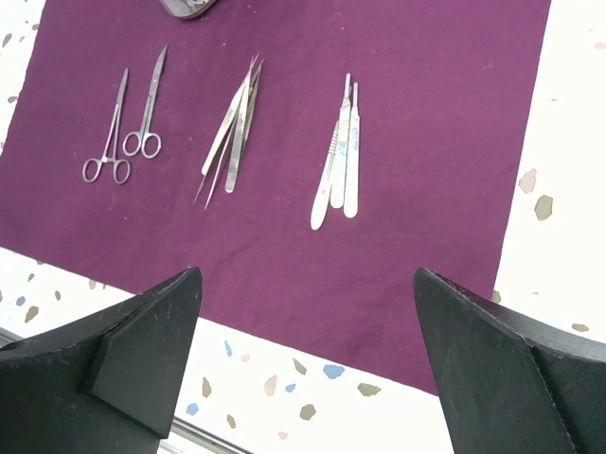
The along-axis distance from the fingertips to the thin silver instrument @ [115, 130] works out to 29 centimetres.
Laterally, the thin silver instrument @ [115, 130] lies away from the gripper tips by 23 centimetres to the left.
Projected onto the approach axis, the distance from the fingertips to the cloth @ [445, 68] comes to 23 centimetres.
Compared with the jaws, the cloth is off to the right.
